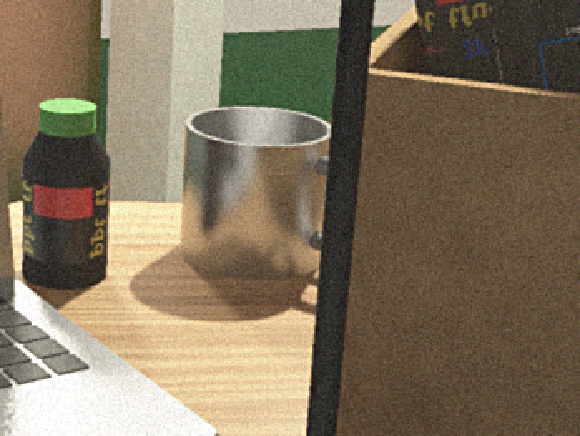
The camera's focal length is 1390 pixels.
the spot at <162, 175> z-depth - 2.92 m
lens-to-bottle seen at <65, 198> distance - 0.73 m
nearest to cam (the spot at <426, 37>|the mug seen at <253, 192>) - The spot at <426, 37>
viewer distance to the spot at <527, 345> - 0.53 m
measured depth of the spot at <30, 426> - 0.57 m
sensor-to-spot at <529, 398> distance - 0.54 m
